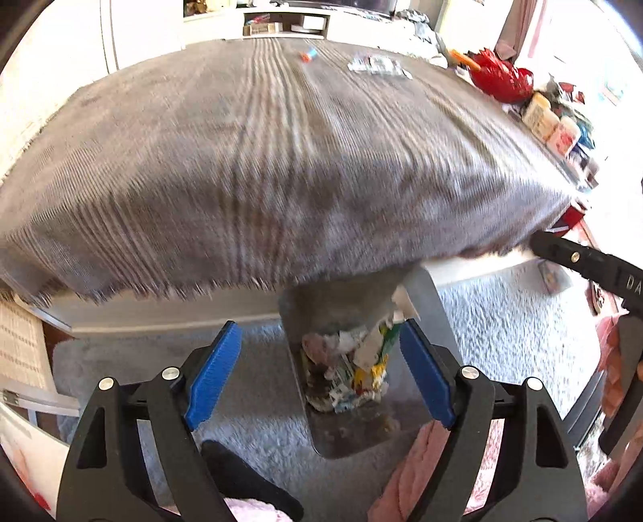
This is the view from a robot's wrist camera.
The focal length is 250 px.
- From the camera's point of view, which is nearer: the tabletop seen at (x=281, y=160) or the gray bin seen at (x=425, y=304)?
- The tabletop.
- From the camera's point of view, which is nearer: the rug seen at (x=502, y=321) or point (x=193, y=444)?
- Point (x=193, y=444).
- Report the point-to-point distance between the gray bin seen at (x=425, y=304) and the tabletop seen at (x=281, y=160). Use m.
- Approximately 0.234 m.
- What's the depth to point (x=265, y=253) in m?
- Approximately 0.206 m.
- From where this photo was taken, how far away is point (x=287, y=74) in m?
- Approximately 0.229 m.
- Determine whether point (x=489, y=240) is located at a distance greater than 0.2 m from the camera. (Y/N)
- Y.
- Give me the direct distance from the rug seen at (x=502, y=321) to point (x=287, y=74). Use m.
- Approximately 0.735 m.
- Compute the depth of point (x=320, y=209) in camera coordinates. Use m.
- Approximately 0.173 m.
